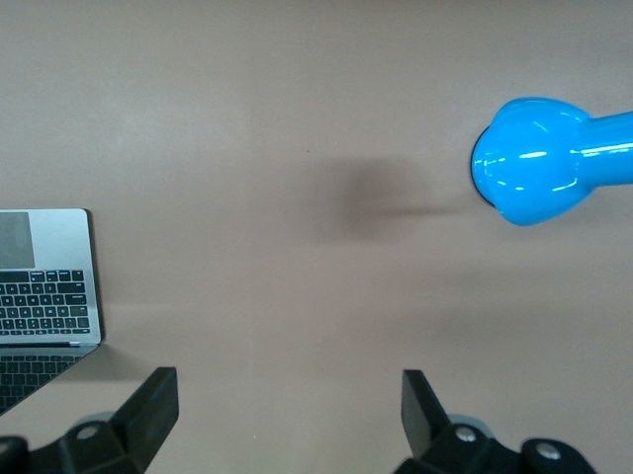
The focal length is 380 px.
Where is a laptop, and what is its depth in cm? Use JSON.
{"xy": [51, 328], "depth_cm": 58.3}
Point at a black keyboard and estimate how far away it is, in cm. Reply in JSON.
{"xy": [43, 301], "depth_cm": 57.5}
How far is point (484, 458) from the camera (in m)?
0.096
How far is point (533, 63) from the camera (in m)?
0.544
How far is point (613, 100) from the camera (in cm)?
55.2
